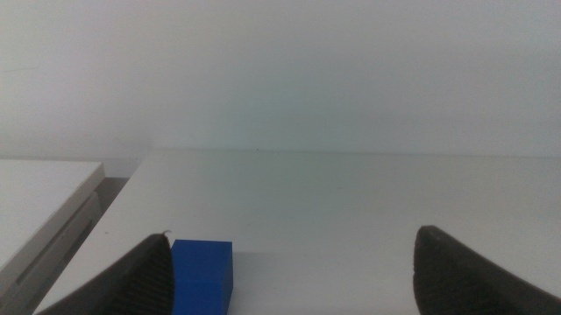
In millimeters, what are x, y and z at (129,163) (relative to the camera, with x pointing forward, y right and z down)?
(656, -248, 9)

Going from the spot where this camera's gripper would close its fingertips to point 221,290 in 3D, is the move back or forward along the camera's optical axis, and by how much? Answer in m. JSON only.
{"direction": "forward", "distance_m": 0.187}

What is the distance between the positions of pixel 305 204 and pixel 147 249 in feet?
1.332

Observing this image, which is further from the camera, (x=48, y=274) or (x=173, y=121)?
(x=173, y=121)

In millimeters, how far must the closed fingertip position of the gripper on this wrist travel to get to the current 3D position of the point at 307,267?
291

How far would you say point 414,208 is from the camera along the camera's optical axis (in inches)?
19.52

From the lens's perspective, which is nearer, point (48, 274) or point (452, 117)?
point (48, 274)

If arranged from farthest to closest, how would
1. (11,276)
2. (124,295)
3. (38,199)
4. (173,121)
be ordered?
(173,121) > (38,199) > (11,276) > (124,295)

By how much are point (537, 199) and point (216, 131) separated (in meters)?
0.460

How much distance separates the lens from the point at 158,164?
593mm

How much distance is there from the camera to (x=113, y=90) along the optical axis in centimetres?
60.2

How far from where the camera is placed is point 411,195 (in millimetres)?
526

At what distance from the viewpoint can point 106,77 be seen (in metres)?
0.593

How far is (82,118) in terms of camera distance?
2.043 ft

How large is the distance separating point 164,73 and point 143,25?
71mm

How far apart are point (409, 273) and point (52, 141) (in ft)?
1.871

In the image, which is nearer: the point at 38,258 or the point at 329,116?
the point at 38,258

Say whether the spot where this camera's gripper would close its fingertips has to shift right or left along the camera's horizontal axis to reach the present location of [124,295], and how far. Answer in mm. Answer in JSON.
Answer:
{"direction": "left", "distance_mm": 38}

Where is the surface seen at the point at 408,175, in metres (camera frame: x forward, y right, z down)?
(0.575, 0.186, 0.026)

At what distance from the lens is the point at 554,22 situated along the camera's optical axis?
1.783ft

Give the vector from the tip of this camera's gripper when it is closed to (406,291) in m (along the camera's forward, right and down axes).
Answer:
(0.252, 0.113, 0.094)

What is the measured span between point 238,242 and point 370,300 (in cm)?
14.9

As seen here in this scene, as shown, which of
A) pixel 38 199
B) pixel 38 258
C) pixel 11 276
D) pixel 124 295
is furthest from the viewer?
pixel 38 199

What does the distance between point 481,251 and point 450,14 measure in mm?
320

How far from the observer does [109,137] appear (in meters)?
0.637

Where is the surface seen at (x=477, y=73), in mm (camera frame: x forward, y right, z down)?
(578, 285, -122)

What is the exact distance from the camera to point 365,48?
1.855ft
